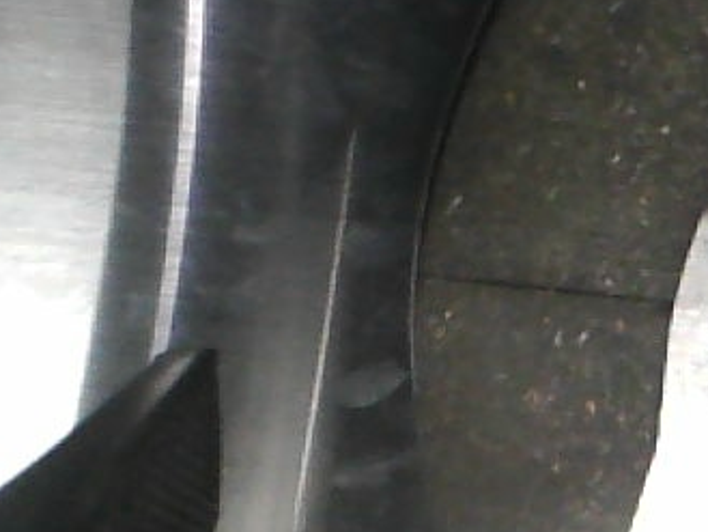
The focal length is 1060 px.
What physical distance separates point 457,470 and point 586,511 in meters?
0.02

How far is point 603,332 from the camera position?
0.450 feet

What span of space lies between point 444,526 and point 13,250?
0.07 metres

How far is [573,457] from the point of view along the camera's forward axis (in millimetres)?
145

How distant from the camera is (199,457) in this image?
11.2 cm

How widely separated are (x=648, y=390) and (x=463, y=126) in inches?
1.71

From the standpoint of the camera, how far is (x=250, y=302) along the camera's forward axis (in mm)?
163

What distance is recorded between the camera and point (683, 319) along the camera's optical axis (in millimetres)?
151

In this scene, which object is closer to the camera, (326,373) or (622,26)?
(622,26)

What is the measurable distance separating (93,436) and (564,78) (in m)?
0.07

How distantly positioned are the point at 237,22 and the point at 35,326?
5.8 cm

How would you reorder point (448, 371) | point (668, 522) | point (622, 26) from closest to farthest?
1. point (622, 26)
2. point (448, 371)
3. point (668, 522)

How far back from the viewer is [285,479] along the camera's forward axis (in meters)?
0.17

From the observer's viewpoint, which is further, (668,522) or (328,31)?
(668,522)

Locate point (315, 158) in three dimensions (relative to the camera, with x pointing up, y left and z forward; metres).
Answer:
(0.015, 0.006, 0.152)

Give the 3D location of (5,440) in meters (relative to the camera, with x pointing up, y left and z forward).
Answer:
(-0.027, 0.054, 0.181)

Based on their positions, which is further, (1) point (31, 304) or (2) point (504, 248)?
(1) point (31, 304)

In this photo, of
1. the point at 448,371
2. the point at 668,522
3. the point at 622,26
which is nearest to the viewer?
the point at 622,26

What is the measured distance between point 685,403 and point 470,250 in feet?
0.15

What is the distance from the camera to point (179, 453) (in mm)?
106

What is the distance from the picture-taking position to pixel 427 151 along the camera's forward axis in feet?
0.49

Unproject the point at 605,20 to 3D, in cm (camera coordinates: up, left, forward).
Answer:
(2.9, -3.0, 12.2)

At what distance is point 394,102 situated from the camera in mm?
146
